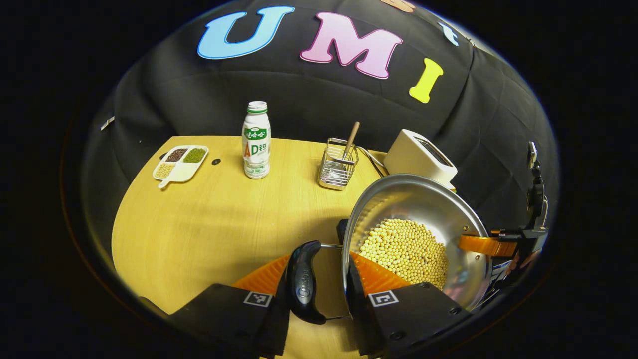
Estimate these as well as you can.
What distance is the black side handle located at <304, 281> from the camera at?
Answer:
roughly 3.5 inches
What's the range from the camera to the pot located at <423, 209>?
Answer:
roughly 9.1 inches
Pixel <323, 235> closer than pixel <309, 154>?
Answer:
yes
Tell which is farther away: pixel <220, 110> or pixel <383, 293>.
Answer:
pixel <220, 110>
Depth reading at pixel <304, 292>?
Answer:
roughly 3.2 inches
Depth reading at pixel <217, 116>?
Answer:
roughly 18.3 inches
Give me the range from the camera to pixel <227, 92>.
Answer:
roughly 16.3 inches
